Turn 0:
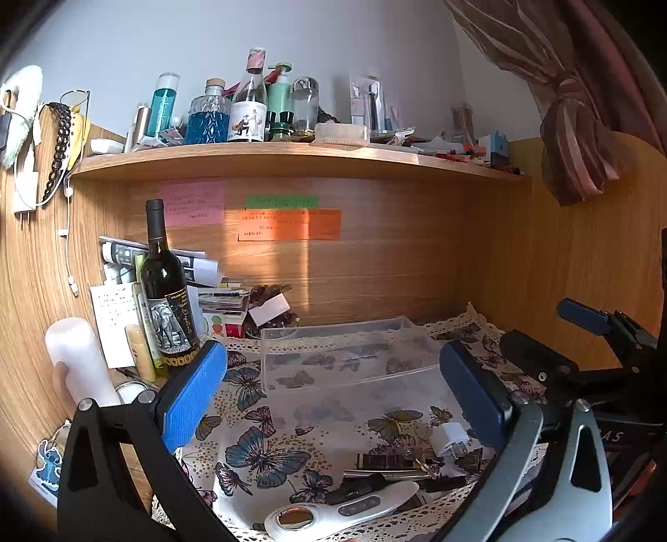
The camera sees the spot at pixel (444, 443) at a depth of eight inches.
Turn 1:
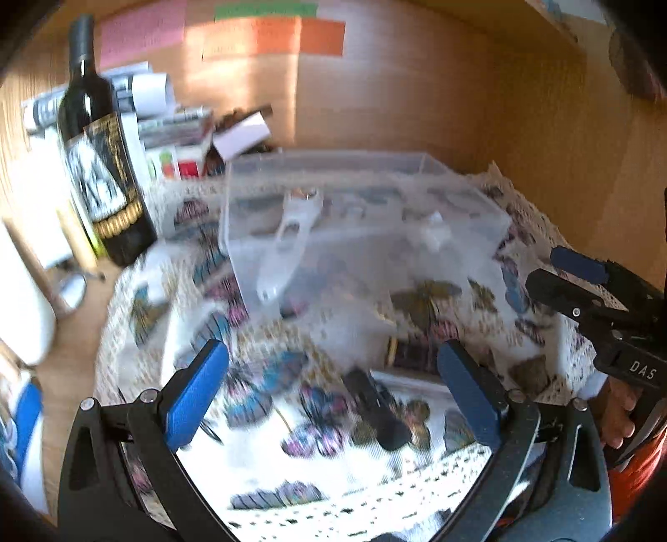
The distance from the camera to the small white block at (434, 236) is seven inches.
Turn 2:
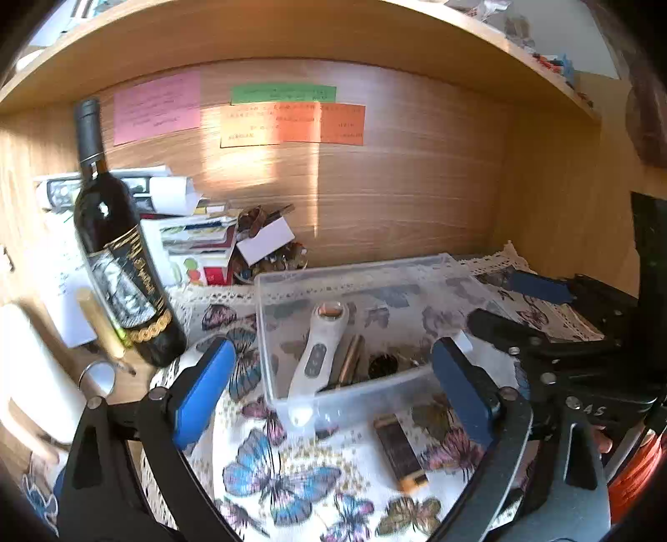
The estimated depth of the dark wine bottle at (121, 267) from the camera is seven inches.
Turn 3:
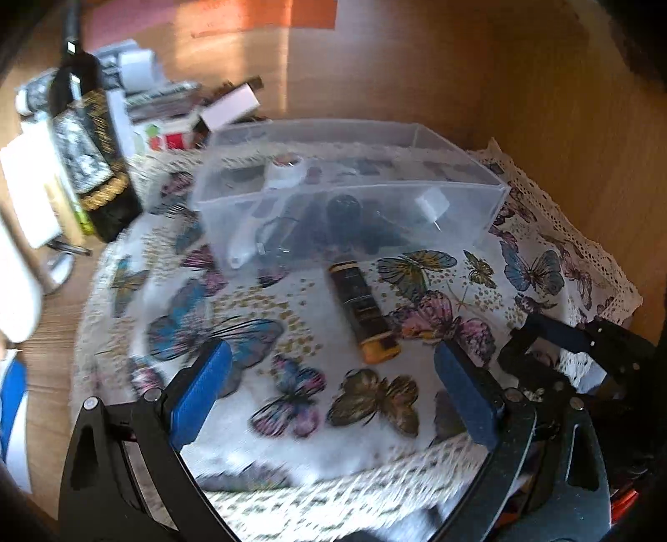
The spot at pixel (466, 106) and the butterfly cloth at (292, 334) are twenty inches apart.
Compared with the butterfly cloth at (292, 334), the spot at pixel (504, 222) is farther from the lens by five inches.
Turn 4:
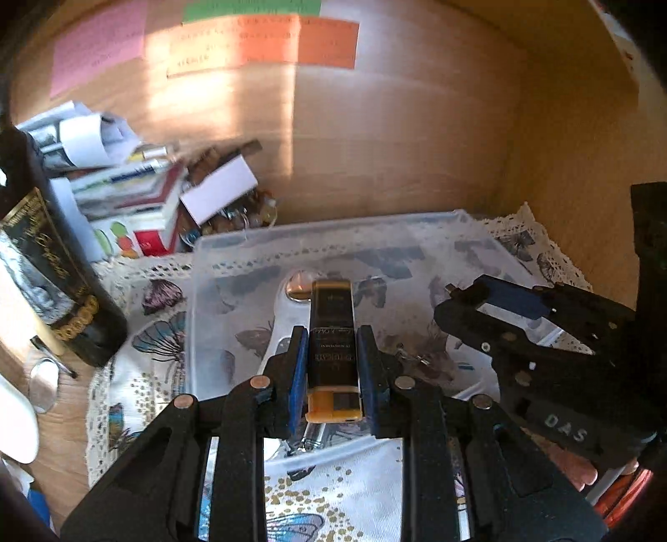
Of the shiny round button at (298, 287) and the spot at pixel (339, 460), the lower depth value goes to the spot at pixel (339, 460).
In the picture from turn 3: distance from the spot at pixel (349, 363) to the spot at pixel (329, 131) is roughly ten inches
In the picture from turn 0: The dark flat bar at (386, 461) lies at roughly eight inches from the camera.
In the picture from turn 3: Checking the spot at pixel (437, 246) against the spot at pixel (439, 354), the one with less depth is the spot at pixel (439, 354).
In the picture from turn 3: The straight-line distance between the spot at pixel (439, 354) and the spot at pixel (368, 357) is two inches.
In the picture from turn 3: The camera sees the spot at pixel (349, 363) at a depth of six inches.
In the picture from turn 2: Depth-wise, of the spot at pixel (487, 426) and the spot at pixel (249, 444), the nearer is the spot at pixel (487, 426).
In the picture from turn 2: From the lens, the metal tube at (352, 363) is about ten inches away.
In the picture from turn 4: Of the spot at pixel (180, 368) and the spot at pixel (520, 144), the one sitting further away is the spot at pixel (520, 144).
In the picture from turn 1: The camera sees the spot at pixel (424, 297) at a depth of nine inches.
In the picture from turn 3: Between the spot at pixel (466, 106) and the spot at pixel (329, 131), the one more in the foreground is the spot at pixel (329, 131).
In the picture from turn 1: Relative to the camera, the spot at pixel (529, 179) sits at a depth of thirteen inches.
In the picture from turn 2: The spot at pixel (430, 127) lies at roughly fourteen inches from the camera.
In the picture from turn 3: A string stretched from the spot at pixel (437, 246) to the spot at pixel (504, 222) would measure six inches.
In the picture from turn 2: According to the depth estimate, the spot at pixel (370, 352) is eleven inches from the camera.
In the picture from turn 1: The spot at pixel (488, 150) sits sixteen inches from the camera.
